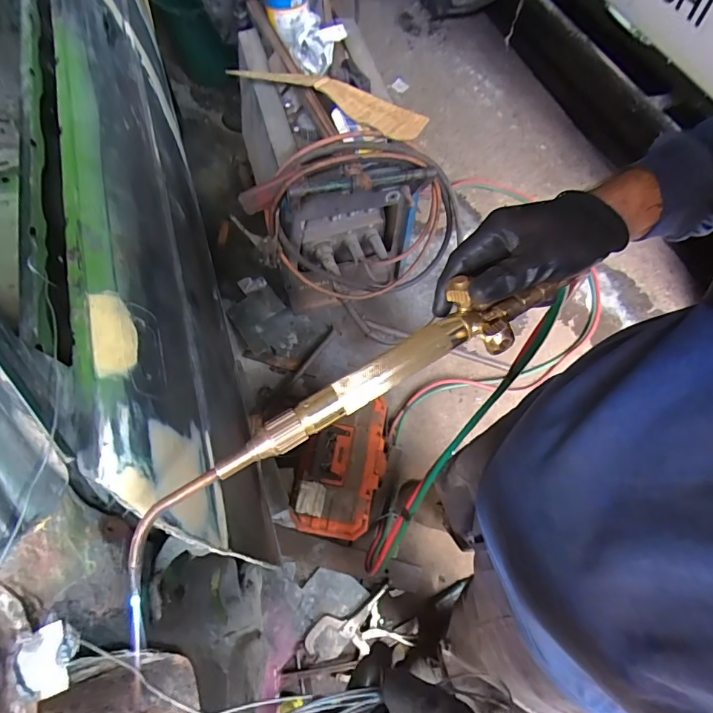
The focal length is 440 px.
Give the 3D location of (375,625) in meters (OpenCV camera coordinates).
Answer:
(0.054, 0.717, 1.214)

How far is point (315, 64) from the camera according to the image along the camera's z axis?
39.60 inches

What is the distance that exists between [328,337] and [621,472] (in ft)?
4.24

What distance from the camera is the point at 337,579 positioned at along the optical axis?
125.8cm

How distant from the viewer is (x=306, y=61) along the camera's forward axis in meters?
1.00

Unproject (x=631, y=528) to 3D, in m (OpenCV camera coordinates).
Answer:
(0.161, 0.100, 0.256)

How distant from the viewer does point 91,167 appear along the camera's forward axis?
460 millimetres

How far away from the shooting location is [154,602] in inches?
14.58

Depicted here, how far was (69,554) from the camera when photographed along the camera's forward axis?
31.7cm

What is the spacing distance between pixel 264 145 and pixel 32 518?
101.4cm

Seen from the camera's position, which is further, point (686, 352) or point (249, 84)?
point (249, 84)

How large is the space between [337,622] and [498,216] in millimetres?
1211

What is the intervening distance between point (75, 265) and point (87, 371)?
0.11 meters

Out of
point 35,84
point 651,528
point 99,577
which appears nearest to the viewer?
point 651,528

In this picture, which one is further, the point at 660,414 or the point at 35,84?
the point at 35,84

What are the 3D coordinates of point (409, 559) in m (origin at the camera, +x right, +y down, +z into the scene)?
(0.154, 0.581, 1.291)

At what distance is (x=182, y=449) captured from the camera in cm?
40.6

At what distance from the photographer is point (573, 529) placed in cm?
30.3

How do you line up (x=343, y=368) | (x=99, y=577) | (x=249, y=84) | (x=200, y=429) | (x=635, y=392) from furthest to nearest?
(x=343, y=368) > (x=249, y=84) > (x=200, y=429) > (x=99, y=577) > (x=635, y=392)

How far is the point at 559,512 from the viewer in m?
0.32

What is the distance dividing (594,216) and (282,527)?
1.20 metres

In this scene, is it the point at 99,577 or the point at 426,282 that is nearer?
the point at 99,577

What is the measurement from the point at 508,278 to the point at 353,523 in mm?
954
